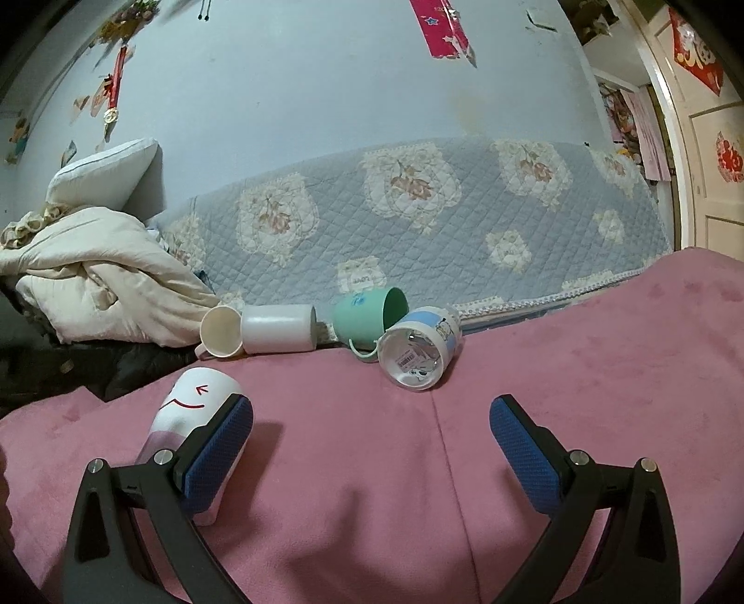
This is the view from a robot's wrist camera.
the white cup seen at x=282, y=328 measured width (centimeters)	7
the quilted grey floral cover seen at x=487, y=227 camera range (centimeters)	51
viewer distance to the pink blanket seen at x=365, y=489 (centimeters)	18
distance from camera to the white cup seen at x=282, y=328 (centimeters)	41
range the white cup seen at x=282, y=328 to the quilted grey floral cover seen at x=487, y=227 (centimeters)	41
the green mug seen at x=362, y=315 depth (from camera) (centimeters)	38
